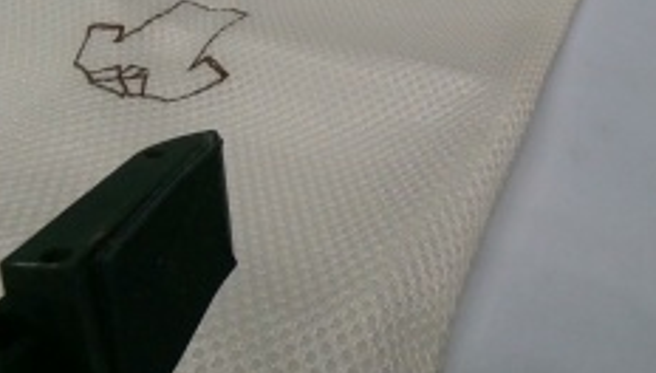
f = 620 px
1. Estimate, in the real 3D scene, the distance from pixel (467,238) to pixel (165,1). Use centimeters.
17.2 cm.
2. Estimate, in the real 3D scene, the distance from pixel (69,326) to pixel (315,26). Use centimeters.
21.1 cm.
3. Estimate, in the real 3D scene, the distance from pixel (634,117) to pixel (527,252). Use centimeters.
8.2 cm.
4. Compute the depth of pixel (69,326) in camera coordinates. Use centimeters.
6.9 cm.
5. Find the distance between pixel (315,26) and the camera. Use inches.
10.3 in.
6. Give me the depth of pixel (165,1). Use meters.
0.275 m.
